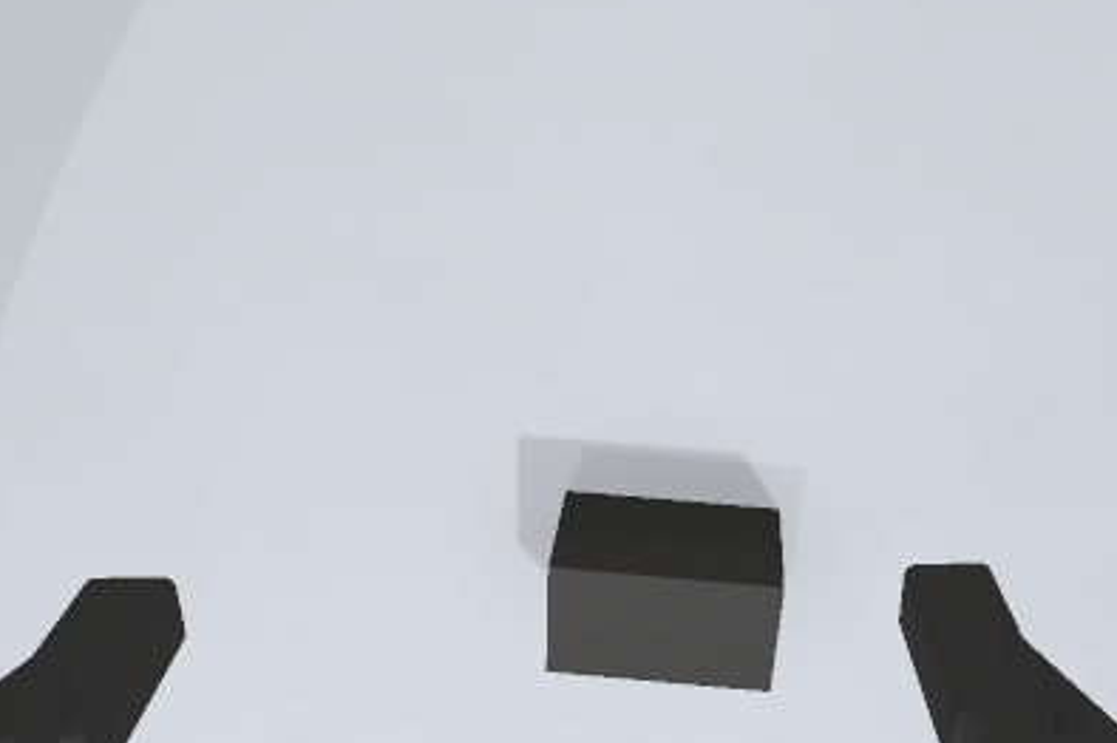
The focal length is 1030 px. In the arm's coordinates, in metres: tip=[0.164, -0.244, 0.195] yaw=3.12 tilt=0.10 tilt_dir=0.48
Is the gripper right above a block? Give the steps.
Block: pixel (664, 591)
Where the gripper would land: (656, 112)
Gap right in the picture ≈ 0.005 m
Gap up in the picture ≈ -0.129 m
Picture right, in the arm's axes = (cos(yaw), sin(yaw)) = (cos(3.12), sin(3.12)) = (-1.000, 0.022)
Picture up, in the arm's axes = (-sin(yaw), cos(yaw)) = (-0.022, -1.000)
Move = gap right × picture right + gap up × picture up = 0.005 × (-1.000, 0.022) + (-0.129) × (-0.022, -1.000) = (-0.002, 0.129) m
New position = tip + move = (0.164, -0.244) + (-0.002, 0.129) = (0.162, -0.115) m
Length of the move = √((-0.002)² + 0.129²) = 0.129 m
Lined up (within 0.02 m)? 0.129 ≥ 0.02, so no
